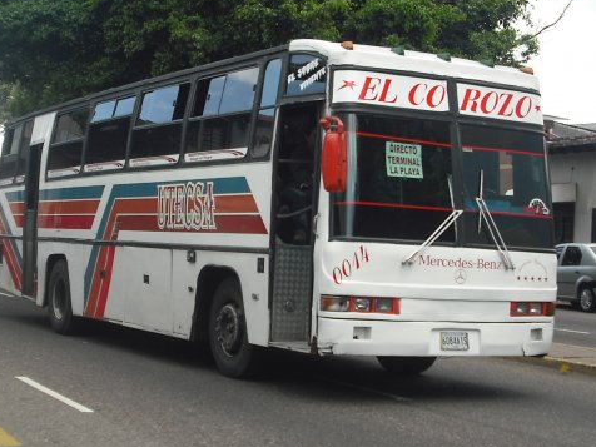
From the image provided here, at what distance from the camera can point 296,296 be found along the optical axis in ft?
35.0

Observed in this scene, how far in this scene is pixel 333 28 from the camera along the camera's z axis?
72.1 ft

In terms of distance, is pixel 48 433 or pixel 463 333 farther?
pixel 463 333

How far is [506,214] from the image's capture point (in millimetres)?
10546

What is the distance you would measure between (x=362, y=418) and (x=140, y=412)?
1.93 metres

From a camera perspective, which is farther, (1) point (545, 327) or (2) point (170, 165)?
(2) point (170, 165)

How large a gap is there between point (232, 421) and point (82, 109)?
8184 millimetres

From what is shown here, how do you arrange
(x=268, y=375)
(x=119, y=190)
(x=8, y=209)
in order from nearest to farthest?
(x=268, y=375)
(x=119, y=190)
(x=8, y=209)

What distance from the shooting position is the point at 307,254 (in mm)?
10701

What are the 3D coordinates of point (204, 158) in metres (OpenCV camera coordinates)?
(-1.06, -0.74, 12.15)

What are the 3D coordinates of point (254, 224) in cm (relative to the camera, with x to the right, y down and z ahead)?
(-44, 1, 1101)

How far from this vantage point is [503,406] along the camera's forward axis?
10329 mm

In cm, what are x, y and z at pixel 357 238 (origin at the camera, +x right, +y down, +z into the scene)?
(55, 14, 982)

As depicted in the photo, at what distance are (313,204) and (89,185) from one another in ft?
19.5

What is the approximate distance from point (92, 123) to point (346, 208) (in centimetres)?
670

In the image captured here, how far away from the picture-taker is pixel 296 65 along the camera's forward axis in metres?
10.8

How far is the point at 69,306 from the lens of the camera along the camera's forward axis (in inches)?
620

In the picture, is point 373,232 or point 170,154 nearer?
point 373,232

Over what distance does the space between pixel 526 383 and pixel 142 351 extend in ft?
16.9

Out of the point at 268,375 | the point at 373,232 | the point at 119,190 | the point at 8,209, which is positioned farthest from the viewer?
the point at 8,209

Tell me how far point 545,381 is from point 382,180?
3.81 metres

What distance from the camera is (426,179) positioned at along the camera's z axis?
10.2 meters

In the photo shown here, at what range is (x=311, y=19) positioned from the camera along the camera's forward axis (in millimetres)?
21531
